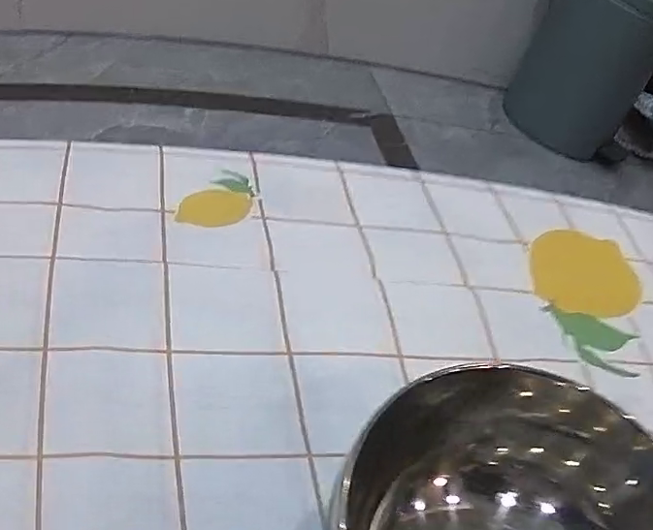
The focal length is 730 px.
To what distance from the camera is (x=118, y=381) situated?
0.262 meters

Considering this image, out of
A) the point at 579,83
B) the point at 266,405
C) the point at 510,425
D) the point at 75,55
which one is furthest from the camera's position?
the point at 579,83

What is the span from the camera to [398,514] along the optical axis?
192 mm

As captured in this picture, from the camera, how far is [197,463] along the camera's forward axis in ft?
0.804

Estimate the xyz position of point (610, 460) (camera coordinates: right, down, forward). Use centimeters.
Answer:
(9.2, 6.1, 21.5)

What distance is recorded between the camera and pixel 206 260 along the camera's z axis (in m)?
0.321

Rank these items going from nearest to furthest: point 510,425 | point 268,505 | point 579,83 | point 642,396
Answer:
1. point 510,425
2. point 268,505
3. point 642,396
4. point 579,83

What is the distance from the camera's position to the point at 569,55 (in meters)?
1.322

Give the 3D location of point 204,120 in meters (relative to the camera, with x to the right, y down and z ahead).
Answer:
(-0.198, -0.238, 1.155)

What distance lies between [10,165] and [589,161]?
4.341 feet

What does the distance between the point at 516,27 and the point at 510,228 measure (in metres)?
1.181

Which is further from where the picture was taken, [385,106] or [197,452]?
[385,106]

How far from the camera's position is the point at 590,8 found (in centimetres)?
124.8

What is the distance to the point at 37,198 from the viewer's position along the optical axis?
1.057 ft

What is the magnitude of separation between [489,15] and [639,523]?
4.520 feet

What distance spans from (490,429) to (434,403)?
0.025 m

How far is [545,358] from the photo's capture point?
1.101ft

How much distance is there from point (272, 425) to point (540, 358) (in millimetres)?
142

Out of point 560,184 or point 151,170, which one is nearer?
point 151,170

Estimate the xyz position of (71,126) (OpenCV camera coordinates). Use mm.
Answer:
(-392, -224, 1062)

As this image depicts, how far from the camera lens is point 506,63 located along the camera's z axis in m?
1.508

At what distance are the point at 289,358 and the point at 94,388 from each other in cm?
8.0

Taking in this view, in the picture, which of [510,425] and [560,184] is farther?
[560,184]
